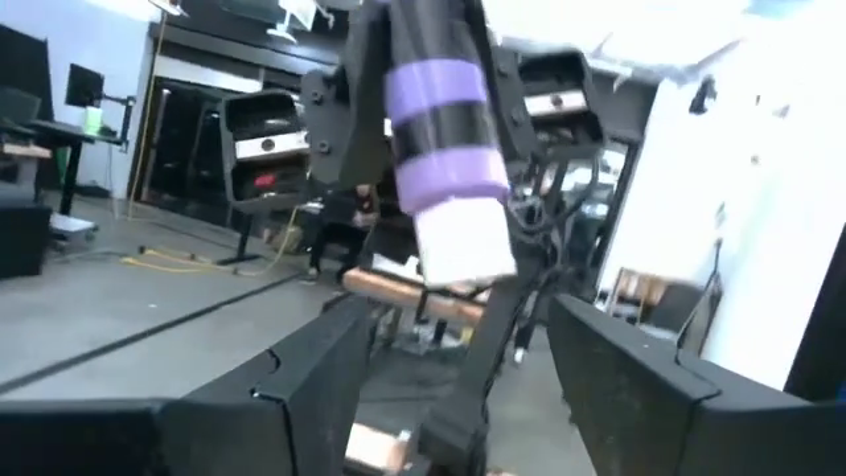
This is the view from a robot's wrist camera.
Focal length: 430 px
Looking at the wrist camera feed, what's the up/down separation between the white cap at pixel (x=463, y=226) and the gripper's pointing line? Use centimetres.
1.8cm up
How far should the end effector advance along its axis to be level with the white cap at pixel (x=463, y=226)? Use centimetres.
1.9cm
